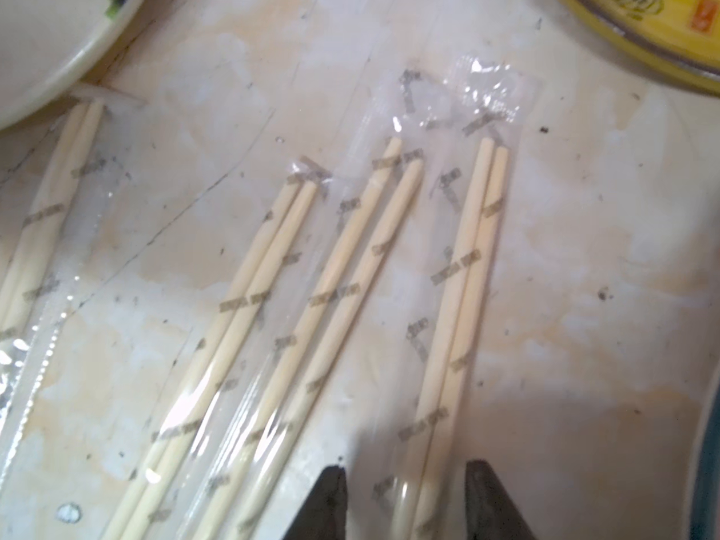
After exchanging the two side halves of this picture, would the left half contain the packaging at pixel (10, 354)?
no
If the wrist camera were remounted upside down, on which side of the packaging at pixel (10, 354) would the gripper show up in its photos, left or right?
left
